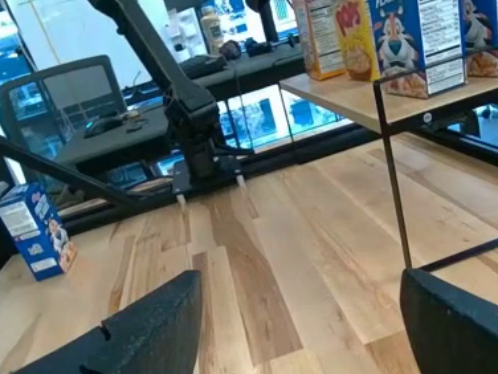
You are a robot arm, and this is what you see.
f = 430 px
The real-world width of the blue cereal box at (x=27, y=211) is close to 68 mm.
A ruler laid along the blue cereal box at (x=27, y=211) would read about 129 mm.
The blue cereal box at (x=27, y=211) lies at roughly 562 mm from the camera.
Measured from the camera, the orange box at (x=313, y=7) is 559 mm away.
